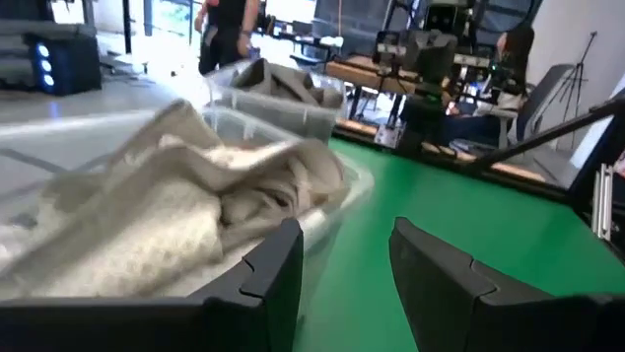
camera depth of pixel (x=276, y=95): 16.8 inches
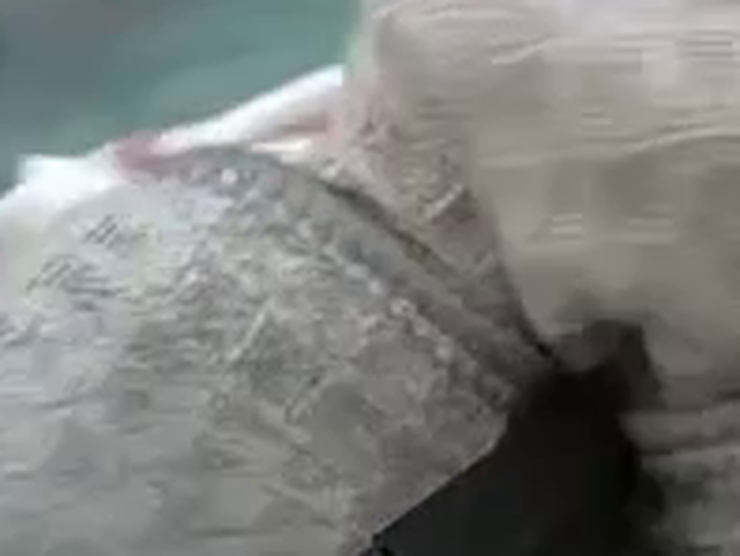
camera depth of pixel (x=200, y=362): 4.2 inches
